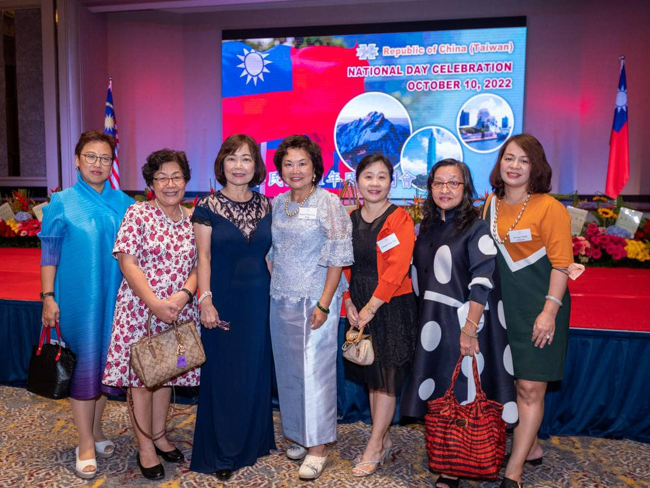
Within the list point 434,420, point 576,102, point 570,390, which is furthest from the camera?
point 576,102

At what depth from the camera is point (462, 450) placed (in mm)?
2014

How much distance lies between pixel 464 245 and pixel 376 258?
367 millimetres

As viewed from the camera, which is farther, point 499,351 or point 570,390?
point 570,390

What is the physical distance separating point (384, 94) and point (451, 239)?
5.14 meters

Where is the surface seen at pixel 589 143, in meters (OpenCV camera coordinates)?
(3.37, -1.28, 6.68)

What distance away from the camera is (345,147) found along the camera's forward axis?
6941 millimetres

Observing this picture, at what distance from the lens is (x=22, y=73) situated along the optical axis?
7101 mm

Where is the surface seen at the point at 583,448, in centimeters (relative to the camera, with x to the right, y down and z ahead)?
(129, 102, 261)

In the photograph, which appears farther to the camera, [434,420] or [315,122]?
[315,122]

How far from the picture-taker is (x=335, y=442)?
8.49ft

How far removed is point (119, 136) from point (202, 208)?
6234 mm

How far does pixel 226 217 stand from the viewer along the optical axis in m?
2.14

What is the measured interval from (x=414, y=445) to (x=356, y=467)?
0.44 metres

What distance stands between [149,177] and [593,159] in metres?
6.22

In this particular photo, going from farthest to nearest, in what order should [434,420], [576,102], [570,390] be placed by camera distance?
[576,102] → [570,390] → [434,420]

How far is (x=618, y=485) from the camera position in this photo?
2254 millimetres

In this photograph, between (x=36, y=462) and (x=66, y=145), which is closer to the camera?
(x=36, y=462)

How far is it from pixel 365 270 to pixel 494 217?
57 cm

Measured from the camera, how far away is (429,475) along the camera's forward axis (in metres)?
2.31

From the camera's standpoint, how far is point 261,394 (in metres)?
2.29

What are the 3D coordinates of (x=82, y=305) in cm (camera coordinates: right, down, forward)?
(-104, 26, 217)

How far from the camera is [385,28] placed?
22.2 feet
